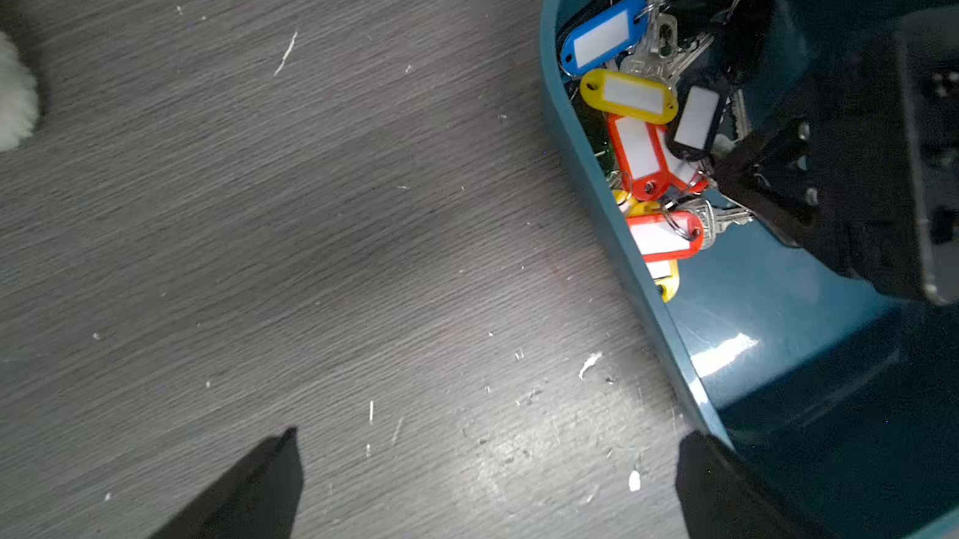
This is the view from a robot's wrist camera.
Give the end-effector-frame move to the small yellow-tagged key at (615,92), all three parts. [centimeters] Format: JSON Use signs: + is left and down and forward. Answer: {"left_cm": -6.6, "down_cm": -5.4, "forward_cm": 14.2}
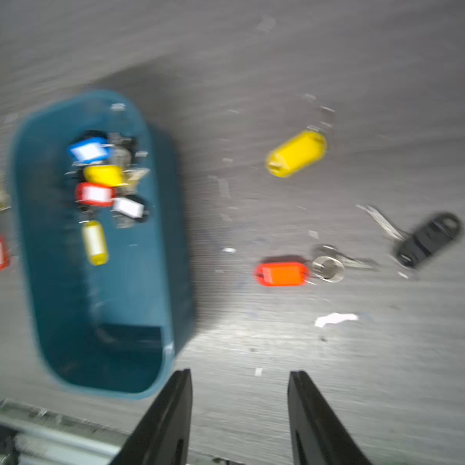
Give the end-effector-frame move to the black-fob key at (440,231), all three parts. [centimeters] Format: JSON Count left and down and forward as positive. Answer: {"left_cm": -14.4, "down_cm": -0.1, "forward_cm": 11.6}
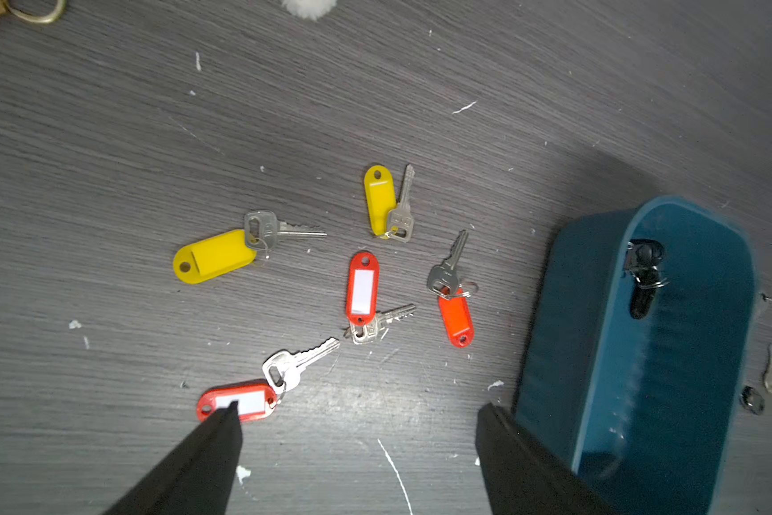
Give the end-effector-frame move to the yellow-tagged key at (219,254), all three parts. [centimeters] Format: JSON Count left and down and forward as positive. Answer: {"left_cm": 8.2, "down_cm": -0.7, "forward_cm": 10.3}
